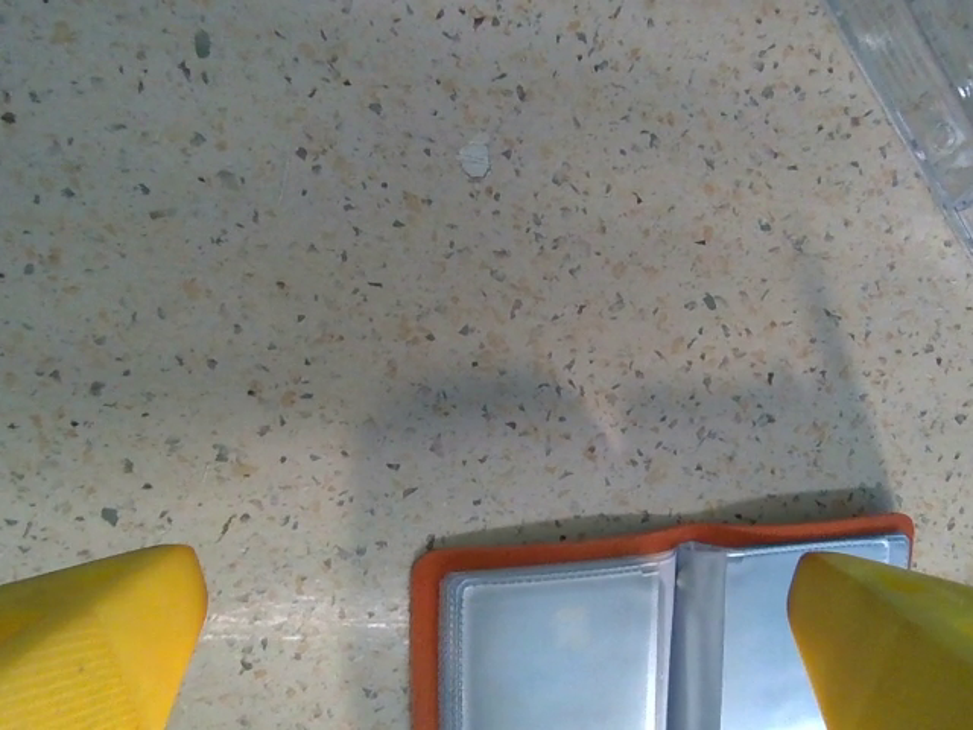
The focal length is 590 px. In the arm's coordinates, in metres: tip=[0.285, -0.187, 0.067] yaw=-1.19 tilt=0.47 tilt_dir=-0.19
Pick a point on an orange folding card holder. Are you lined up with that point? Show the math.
Orange folding card holder: pixel (437, 563)
Spot straight below the gripper: (435, 484)
Error right in the image ≈ 0.000 m
Error up in the image ≈ -0.021 m
Image right, in the arm's axes = (cos(yaw), sin(yaw)) = (cos(-1.19), sin(-1.19)) = (0.372, -0.928)
Image up, in the arm's axes = (-sin(yaw), cos(yaw)) = (0.928, 0.372)
Move = error right × image right + error up × image up = 0.000 × (0.372, -0.928) + (-0.021) × (0.928, 0.372) = (-0.019, -0.008) m
Target = tip + move = (0.285, -0.187) + (-0.019, -0.008) = (0.266, -0.195) m
Distance to move = √((-0.019)² + (-0.008)²) = 0.021 m
Lined up (within 0.02 m)? 0.021 ≥ 0.02, so no
